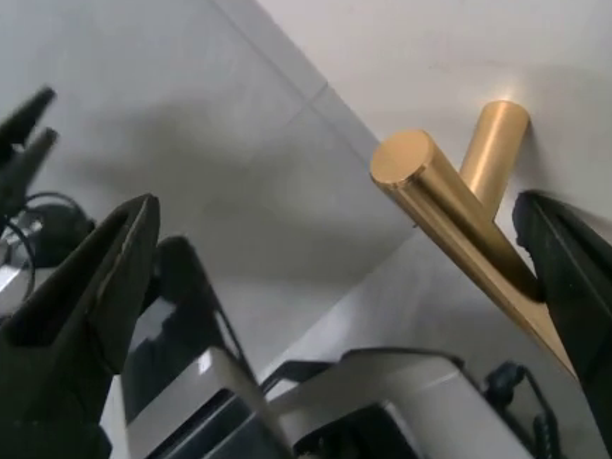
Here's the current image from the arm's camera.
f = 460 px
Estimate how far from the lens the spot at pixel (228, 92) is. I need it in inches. 23.8 in.
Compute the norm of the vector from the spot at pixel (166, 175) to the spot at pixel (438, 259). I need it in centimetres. 49.2 cm.
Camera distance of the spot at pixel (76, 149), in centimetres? 60.2 cm.
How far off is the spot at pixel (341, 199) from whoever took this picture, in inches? 30.6 in.
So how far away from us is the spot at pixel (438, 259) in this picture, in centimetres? 83.7 cm.
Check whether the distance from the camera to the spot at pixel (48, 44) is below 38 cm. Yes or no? No.
